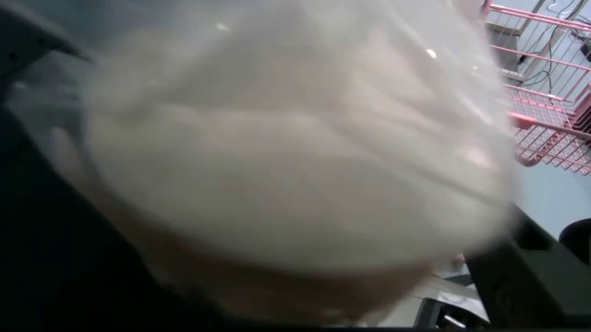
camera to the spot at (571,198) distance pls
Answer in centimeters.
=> 135.2
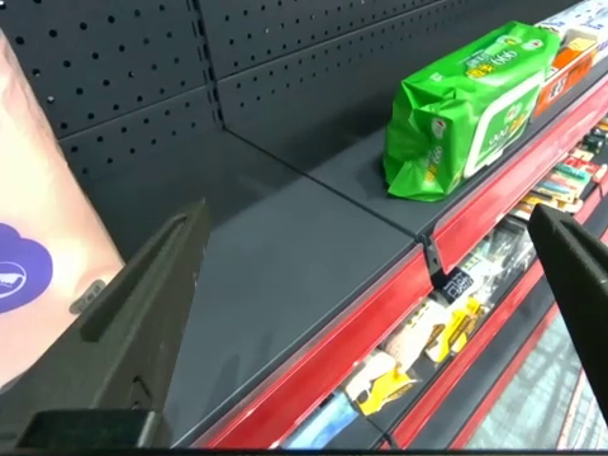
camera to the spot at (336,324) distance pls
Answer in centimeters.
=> 29.9
